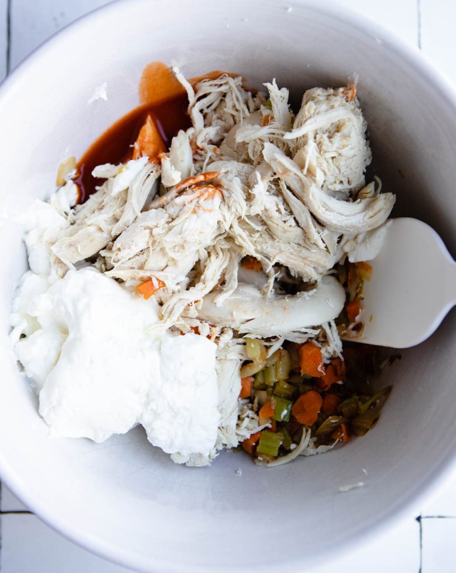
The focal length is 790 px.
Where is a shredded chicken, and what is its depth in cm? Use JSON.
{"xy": [233, 222], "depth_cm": 38.1}
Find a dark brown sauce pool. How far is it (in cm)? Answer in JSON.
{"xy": [129, 125], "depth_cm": 40.9}
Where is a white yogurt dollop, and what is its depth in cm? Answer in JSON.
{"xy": [116, 365], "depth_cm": 37.0}
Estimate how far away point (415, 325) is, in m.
0.377
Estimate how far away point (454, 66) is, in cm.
44.4
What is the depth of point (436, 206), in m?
0.375
